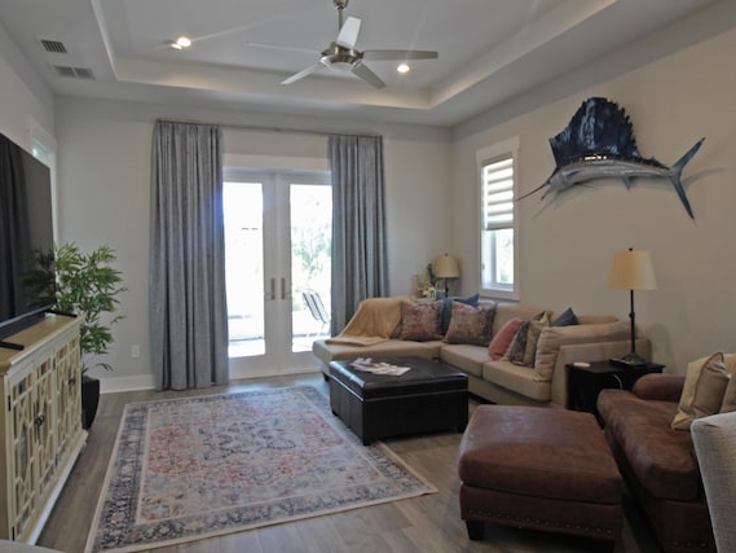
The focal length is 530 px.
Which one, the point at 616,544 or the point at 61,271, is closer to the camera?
the point at 616,544

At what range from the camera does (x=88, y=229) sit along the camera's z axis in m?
4.98

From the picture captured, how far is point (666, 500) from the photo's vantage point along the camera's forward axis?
2156 mm

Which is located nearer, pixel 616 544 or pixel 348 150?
pixel 616 544

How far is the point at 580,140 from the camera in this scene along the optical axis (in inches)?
171

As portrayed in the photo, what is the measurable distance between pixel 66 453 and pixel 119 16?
3014mm

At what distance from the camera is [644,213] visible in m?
3.90

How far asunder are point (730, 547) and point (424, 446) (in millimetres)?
2645

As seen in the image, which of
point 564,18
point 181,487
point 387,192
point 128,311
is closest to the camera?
point 181,487

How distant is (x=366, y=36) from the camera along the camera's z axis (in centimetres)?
428

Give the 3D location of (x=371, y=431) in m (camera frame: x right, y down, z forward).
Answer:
(0.03, 1.06, 3.59)

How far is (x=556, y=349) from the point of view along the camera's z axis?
3.69 m

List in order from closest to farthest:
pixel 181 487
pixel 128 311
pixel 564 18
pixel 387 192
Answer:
1. pixel 181 487
2. pixel 564 18
3. pixel 128 311
4. pixel 387 192

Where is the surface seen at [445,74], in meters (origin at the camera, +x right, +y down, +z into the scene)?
(0.76, -1.98, 5.18)

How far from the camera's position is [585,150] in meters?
4.30

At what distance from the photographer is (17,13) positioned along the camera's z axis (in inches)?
127

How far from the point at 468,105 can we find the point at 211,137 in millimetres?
2674

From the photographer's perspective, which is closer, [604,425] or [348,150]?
[604,425]

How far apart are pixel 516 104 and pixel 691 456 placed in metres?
3.88

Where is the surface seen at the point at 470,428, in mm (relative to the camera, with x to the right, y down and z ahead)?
(522, 774, 2703)

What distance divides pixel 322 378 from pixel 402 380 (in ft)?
6.70

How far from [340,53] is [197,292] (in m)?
2.83

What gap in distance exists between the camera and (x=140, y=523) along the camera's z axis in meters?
2.56
